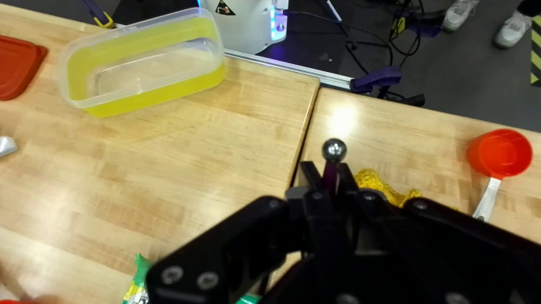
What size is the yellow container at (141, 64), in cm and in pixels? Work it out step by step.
Real size ≈ 23.5 cm
Edges: (60, 87), (222, 42)
Apparent size = sqrt((222 - 60)^2 + (87 - 42)^2) = 168 px
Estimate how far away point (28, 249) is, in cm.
42.8
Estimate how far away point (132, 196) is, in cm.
44.4
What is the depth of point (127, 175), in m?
0.455
